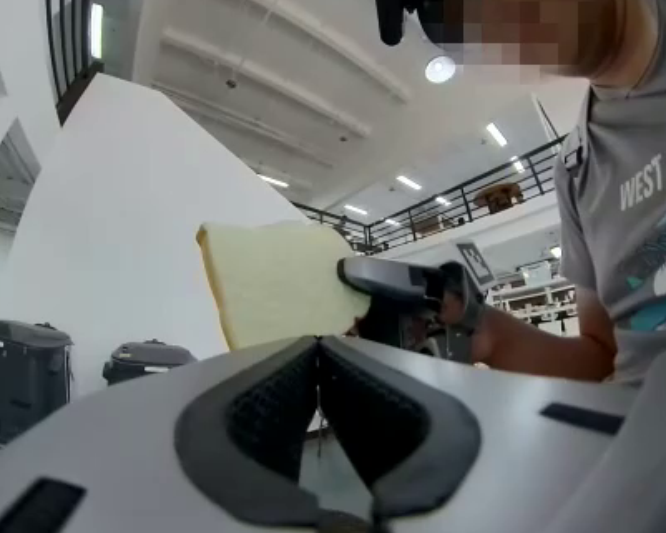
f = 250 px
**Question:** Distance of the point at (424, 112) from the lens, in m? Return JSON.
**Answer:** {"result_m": 5.08}

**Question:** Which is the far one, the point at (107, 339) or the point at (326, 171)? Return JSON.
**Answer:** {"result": "point at (326, 171)"}

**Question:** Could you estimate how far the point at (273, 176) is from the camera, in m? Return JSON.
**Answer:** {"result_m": 7.33}

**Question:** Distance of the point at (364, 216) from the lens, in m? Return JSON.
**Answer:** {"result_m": 9.39}

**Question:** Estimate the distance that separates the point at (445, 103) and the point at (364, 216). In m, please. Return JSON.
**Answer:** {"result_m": 5.16}

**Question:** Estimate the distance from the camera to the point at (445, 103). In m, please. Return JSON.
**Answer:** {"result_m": 4.75}

